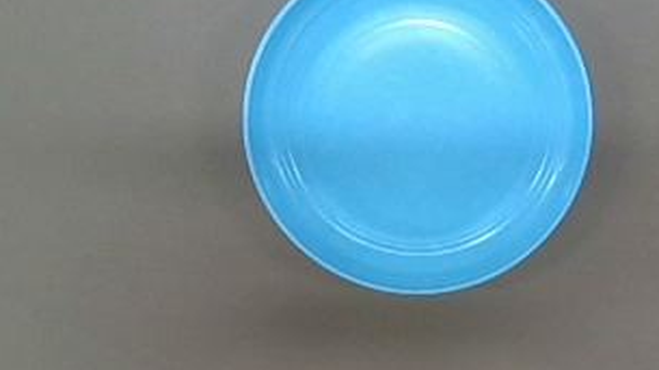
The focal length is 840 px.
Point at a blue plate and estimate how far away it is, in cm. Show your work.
Pixel: (420, 89)
Edges: (245, 120), (590, 120)
Size in the image = 590 - 245 = 345 px
Physical size ≈ 19.6 cm
Depth = focal length × physical size / size in the image = 840 × 19.6 / 345 = 47.7 cm
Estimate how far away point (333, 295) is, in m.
0.53
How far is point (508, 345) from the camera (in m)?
0.54
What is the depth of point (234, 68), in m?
0.49
